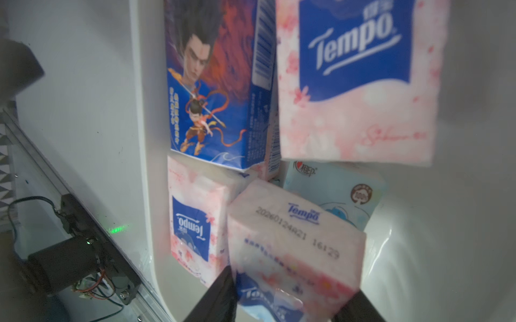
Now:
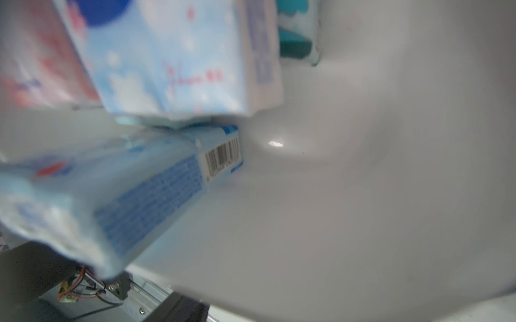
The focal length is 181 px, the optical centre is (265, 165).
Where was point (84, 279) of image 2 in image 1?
[100, 283]
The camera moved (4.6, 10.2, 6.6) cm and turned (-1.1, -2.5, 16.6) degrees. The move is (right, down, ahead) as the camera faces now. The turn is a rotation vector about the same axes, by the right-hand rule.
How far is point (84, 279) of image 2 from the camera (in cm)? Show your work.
In image 1: (100, 283)
Lens distortion: small, but non-square pixels can throw off triangulation
Estimated depth: about 24.3 cm
